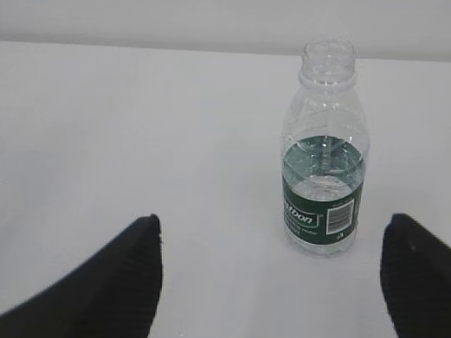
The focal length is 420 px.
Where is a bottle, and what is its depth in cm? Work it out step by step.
Location: (325, 162)
Opposite edges: (282, 145), (368, 149)
Size in pixels = sqrt((368 - 282)**2 + (149 - 145)**2) = 86 px
Real size ~ 5.5 cm
Distance = focal length * real size / size in pixels = 420 * 5.5 / 86 = 26.9 cm
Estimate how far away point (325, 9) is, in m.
0.52
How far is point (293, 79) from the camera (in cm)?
50.7
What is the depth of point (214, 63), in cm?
54.3
